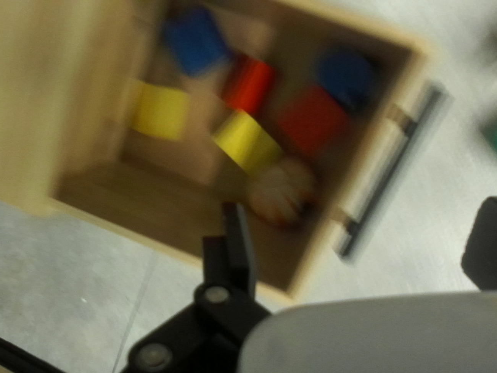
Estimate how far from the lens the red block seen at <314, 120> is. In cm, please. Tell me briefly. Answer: Depth: 31.4 cm.
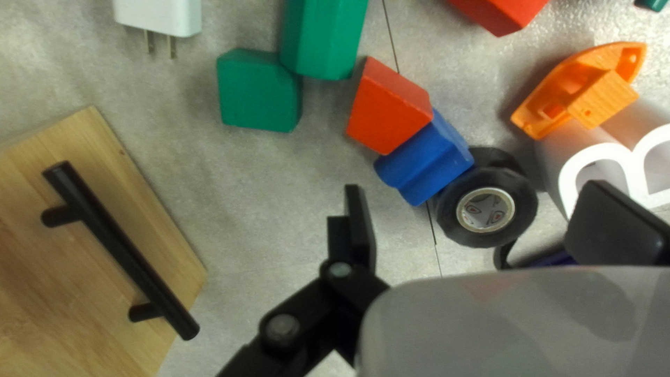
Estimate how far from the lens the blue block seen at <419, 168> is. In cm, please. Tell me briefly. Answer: Depth: 19.9 cm.
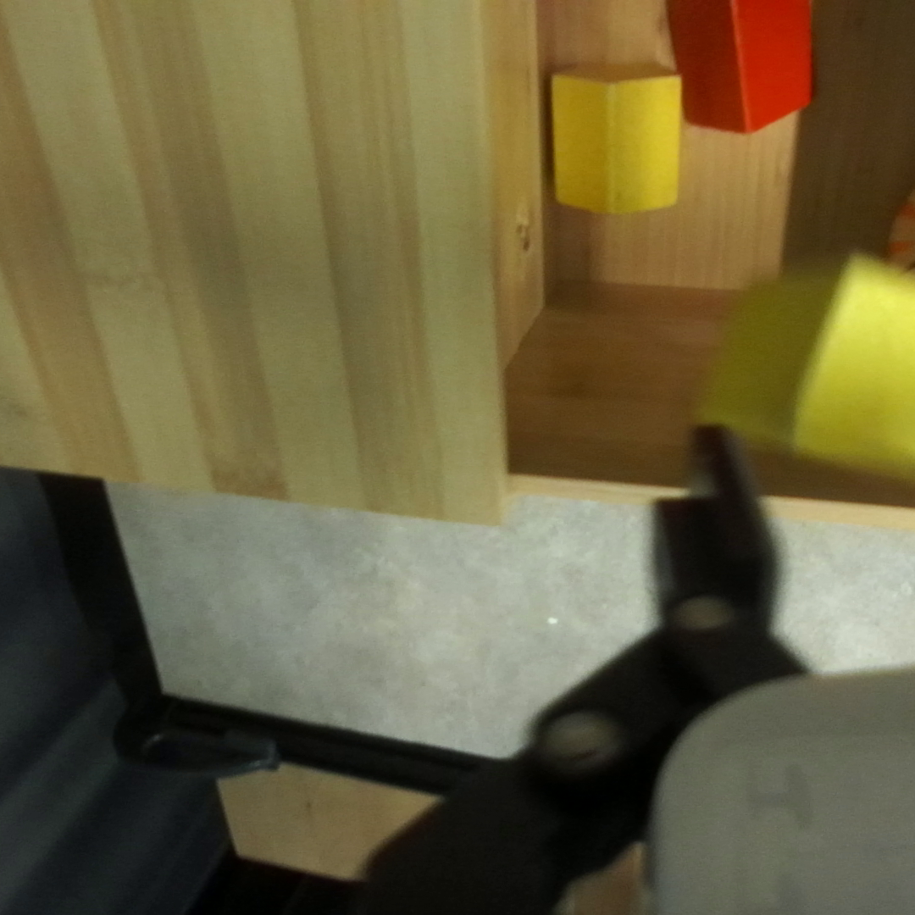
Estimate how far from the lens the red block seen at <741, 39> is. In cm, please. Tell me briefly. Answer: Depth: 27.4 cm.
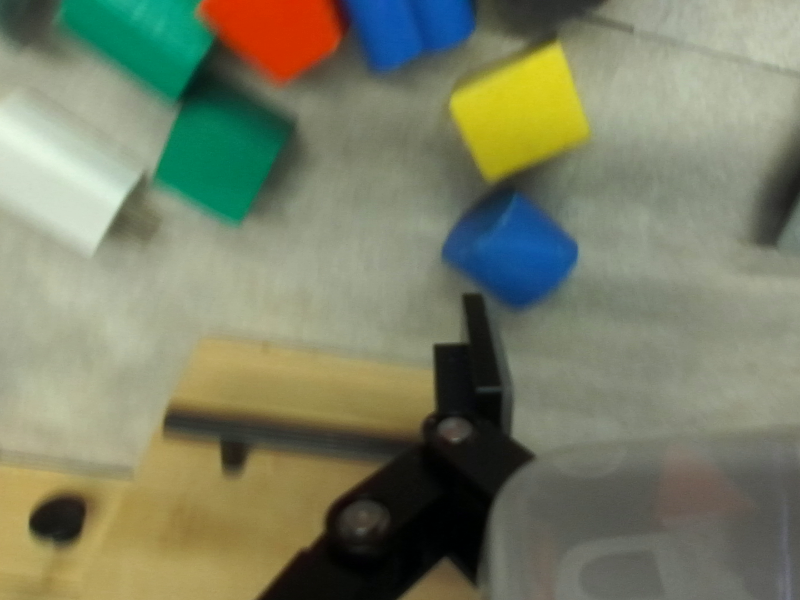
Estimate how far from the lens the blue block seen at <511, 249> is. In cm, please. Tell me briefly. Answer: Depth: 24.7 cm.
